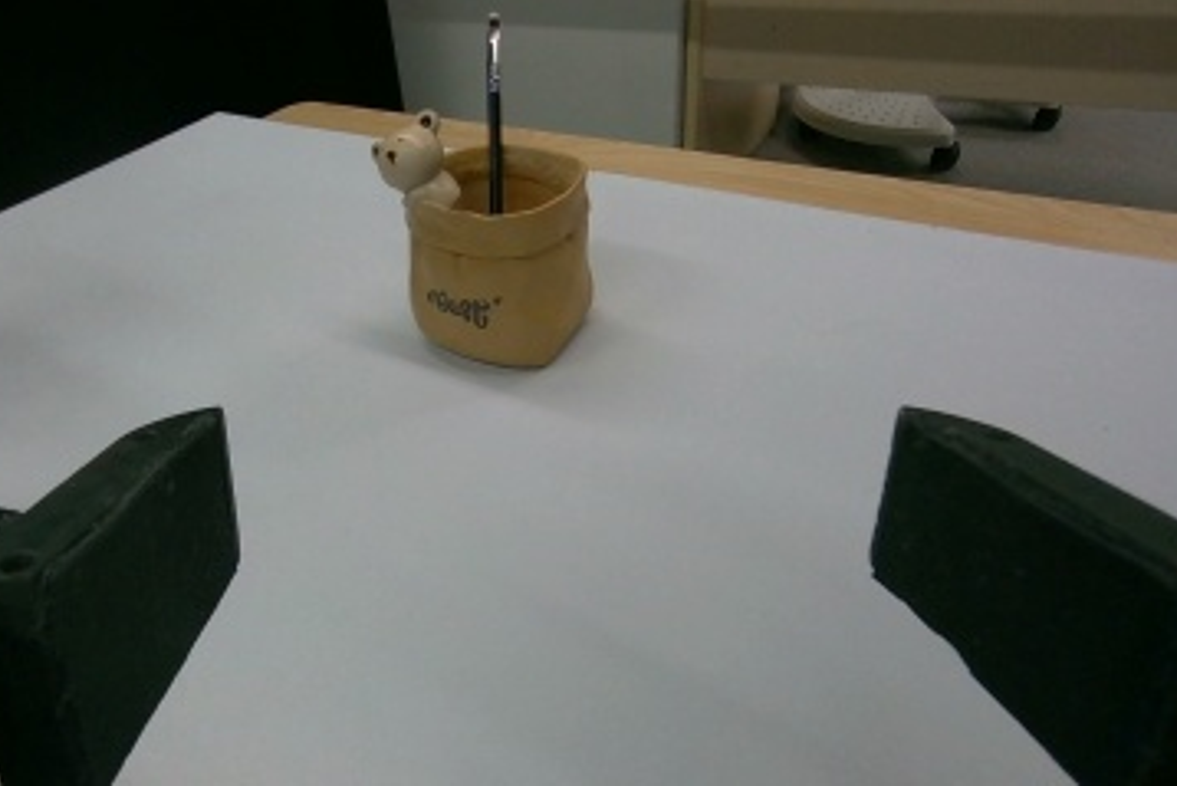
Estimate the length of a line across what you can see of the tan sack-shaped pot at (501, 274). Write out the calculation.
Physical size ≈ 7.4 cm
Opposite edges: (413, 261), (588, 253)
Size in pixels = sqrt((588 - 413)^2 + (261 - 253)^2) = 175 px
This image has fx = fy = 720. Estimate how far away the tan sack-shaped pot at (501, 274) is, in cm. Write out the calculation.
Depth = focal length * physical size / size in pixels = 720 * 7.4 / 175 = 30.4 cm
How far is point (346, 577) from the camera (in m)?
0.25
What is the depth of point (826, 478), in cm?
25.2
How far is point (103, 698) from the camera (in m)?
0.07
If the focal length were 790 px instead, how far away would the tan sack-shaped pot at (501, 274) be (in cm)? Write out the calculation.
Depth = focal length * physical size / size in pixels = 790 * 7.4 / 175 = 33.4 cm
